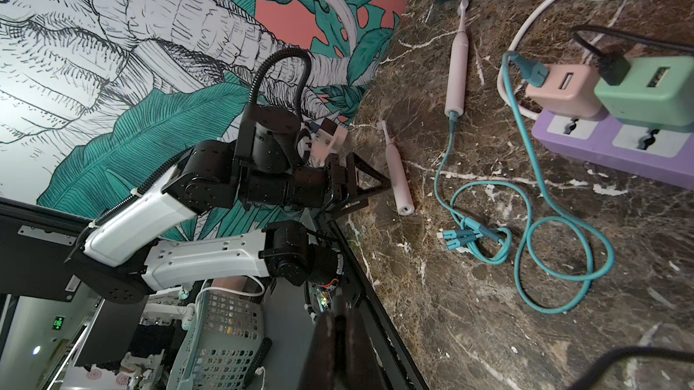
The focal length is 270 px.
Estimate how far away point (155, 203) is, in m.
0.338
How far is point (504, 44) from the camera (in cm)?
36.4
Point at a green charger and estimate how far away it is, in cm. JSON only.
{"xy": [643, 100], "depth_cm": 16.3}
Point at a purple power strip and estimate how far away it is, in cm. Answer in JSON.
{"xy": [594, 144], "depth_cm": 21.2}
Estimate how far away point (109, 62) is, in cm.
56.9
